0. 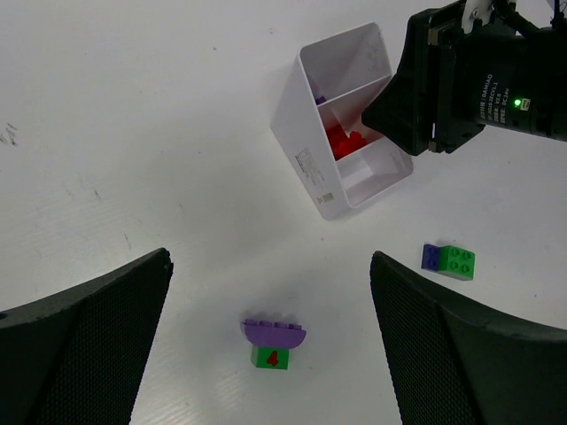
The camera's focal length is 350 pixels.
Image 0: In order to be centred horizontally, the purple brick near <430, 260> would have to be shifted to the left.
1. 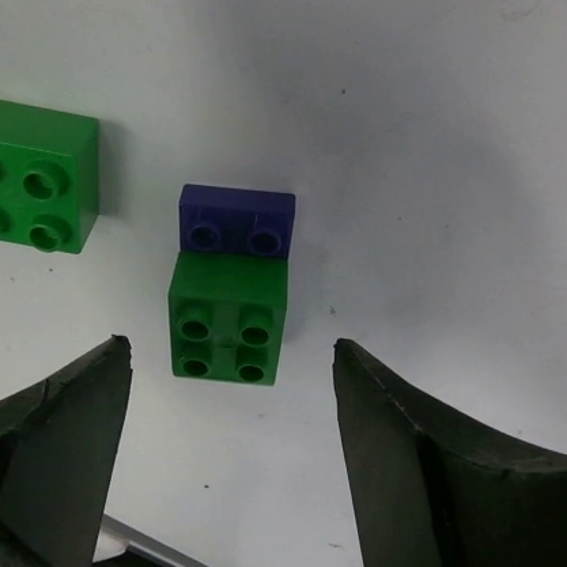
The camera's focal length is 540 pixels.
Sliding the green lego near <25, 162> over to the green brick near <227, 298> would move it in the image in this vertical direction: down.
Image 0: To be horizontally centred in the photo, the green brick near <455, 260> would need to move left.
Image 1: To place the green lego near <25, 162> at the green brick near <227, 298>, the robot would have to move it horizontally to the right in the image.
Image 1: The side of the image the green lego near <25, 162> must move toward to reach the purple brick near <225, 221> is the right.
